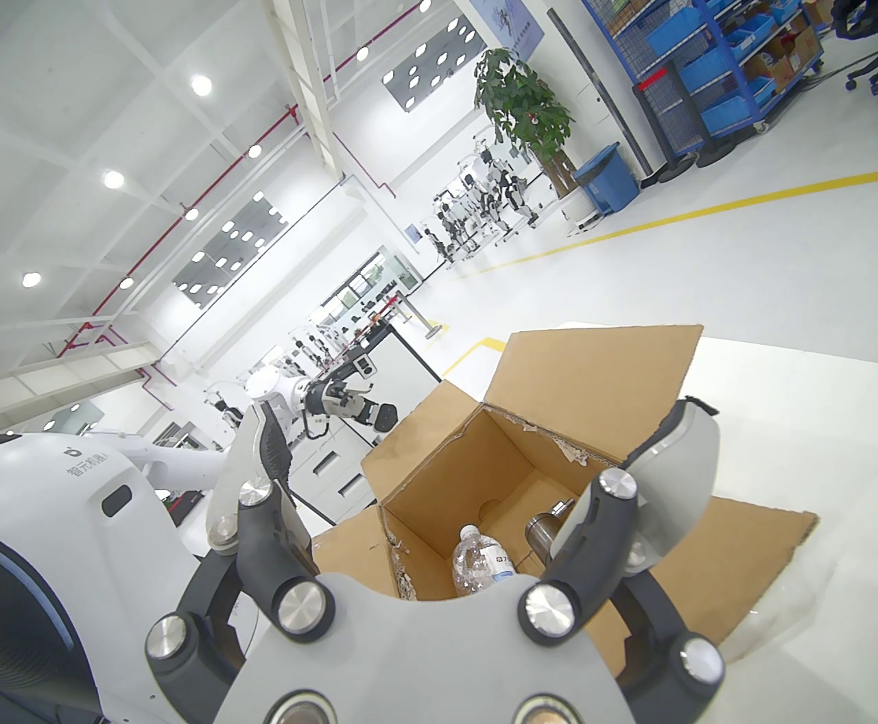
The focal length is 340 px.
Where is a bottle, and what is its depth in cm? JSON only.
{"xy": [480, 563], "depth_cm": 43.3}
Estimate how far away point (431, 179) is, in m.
5.86
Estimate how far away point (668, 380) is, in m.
0.26
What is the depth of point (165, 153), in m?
4.12
